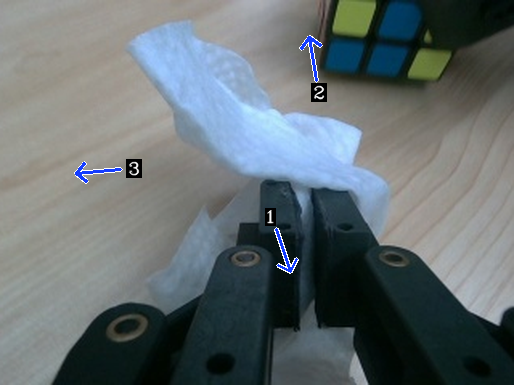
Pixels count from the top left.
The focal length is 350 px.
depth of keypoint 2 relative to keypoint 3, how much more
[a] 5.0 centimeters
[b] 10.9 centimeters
a
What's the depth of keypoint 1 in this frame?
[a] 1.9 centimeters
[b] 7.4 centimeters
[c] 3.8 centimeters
b
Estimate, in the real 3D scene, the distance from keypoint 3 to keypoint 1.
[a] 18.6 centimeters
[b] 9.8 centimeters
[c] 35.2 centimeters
b
